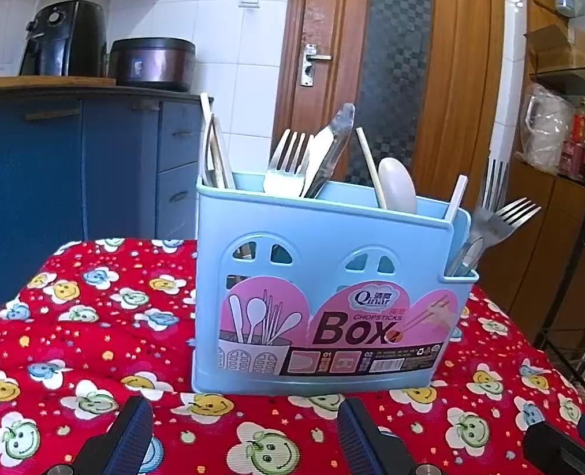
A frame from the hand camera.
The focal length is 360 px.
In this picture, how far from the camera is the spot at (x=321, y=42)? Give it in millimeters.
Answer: about 1243 millimeters
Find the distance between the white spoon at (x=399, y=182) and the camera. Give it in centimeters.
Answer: about 24.7 centimeters
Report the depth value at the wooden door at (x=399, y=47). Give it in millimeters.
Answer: about 1217 millimeters
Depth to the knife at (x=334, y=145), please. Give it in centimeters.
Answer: about 22.7 centimeters
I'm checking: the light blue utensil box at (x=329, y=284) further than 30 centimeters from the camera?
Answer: no
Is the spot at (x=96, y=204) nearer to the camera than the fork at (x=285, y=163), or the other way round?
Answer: the fork at (x=285, y=163)
